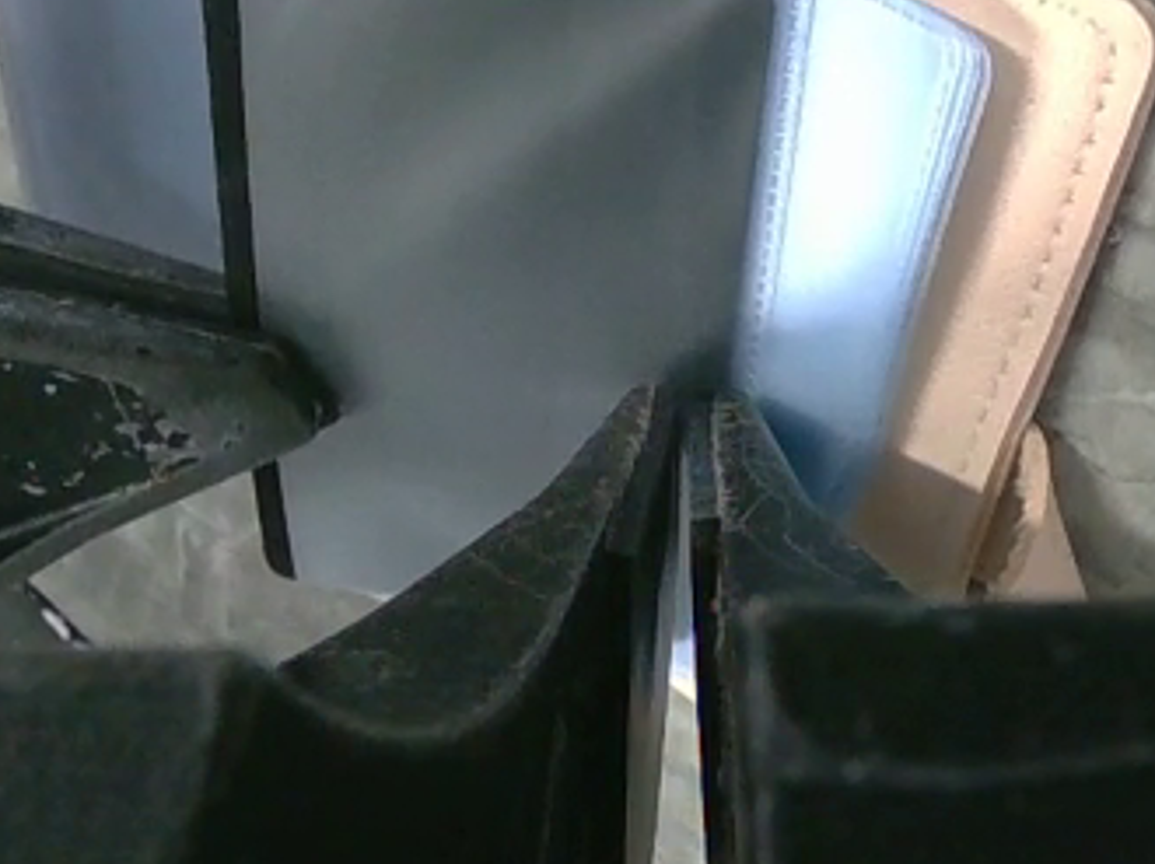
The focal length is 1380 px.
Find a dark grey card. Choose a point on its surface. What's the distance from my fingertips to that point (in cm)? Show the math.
Where the fingertips would meet: at (715, 404), depth ≈ 14.9 cm
Dark grey card: at (488, 145), depth ≈ 14.5 cm
Ahead = object depth - fingertip depth = 14.5 - 14.9 = -0.4 cm
Right of the fingertips ≈ -2.4 cm
Down from the fingertips ≈ -2.8 cm
Distance = sqrt(ahead^2 + right^2 + down^2) = sqrt((-0.4)^2 + (-2.4)^2 + (-2.8)^2) = 3.7 cm
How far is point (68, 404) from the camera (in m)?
0.14
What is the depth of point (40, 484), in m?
0.15
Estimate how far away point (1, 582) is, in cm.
15.1
